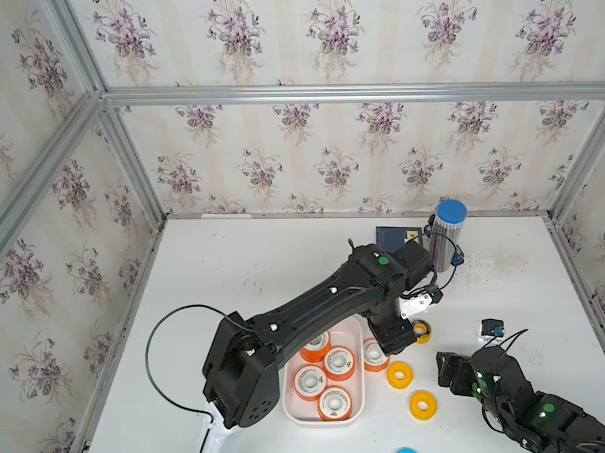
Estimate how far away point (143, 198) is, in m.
1.186
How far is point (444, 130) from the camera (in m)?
1.081
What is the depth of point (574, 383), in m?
0.916
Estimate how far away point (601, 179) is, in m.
1.091
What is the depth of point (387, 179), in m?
1.190
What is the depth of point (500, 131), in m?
1.085
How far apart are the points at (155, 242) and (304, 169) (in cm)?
49.0
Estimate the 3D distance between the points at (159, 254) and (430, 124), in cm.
80.4
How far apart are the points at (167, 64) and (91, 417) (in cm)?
79.5
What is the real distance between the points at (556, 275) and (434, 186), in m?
0.411
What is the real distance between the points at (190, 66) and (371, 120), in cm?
44.1
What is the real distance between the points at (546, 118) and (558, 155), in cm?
12.5
